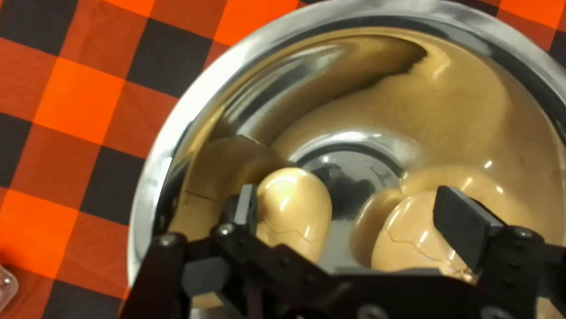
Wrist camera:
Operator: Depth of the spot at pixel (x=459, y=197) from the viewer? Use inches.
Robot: 5.6 in
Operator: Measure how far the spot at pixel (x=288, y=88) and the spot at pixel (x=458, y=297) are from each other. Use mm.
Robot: 108 mm
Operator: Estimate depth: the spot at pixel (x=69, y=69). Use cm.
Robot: 19.2 cm
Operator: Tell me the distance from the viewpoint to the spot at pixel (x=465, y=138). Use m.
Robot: 0.173 m
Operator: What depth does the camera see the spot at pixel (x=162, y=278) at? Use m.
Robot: 0.091 m
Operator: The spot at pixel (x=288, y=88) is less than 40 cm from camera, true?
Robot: yes
